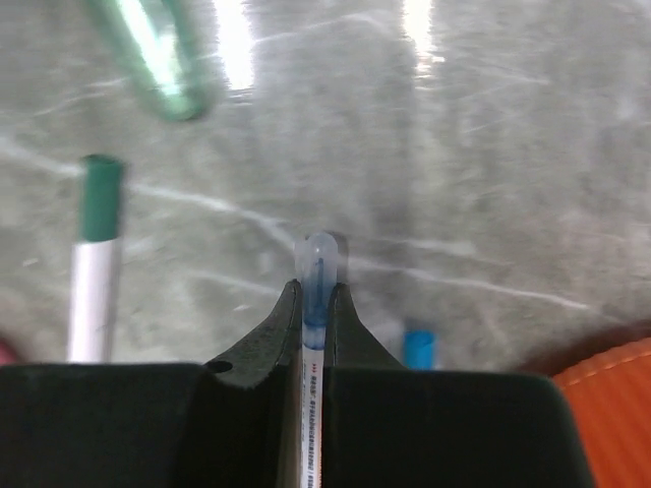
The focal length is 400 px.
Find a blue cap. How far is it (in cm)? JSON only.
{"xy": [419, 343], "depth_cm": 15.6}
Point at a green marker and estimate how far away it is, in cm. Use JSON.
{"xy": [96, 249], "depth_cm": 14.8}
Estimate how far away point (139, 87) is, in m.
0.132
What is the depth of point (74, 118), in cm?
13.8
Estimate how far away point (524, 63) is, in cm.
12.0
